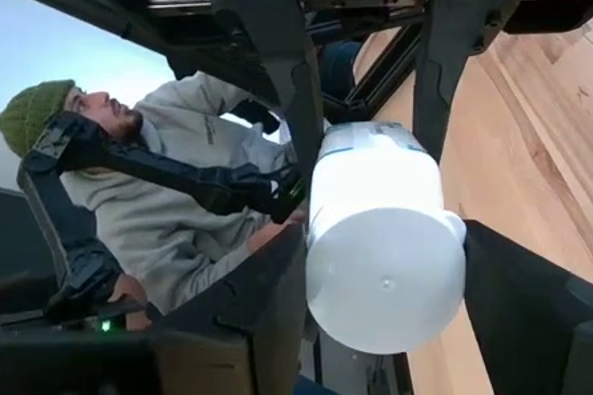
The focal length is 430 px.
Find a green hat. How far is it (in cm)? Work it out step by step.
Pixel: (33, 106)
Endpoints: (7, 142), (53, 82)
Apparent size = sqrt((53 - 7)^2 + (142 - 82)^2) = 76 px
True size ≈ 16.2 cm
Distance from the camera = focal length * true size / apparent size = 430 * 16.2 / 76 = 91.7 cm
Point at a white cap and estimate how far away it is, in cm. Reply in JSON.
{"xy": [385, 258], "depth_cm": 9.7}
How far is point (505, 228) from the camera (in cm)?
39.3
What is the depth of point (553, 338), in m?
0.07
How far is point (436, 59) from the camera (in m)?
0.16
